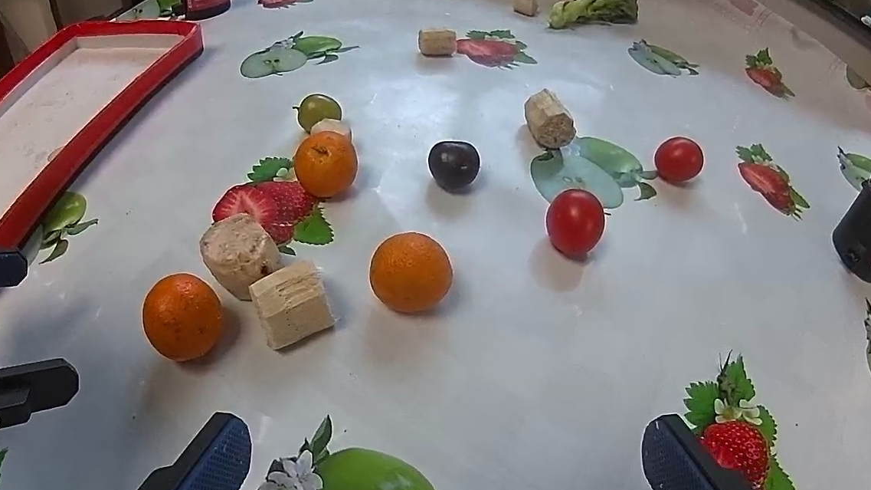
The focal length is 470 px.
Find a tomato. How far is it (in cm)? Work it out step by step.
Pixel: (574, 222)
Edges: (549, 205), (599, 240)
Apparent size = sqrt((599 - 549)**2 + (240 - 205)**2) = 61 px
True size ~ 3.1 cm
Distance = focal length * true size / apparent size = 470 * 3.1 / 61 = 23.9 cm
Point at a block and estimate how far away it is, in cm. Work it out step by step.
Pixel: (263, 283)
Edges: (279, 269), (306, 339)
Apparent size = sqrt((306 - 279)**2 + (339 - 269)**2) = 75 px
True size ~ 3.2 cm
Distance = focal length * true size / apparent size = 470 * 3.2 / 75 = 20.1 cm
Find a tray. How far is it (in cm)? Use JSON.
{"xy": [49, 190], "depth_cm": 22.4}
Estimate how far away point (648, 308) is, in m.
0.22
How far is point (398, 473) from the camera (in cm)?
16.8
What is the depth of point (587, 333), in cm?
21.2
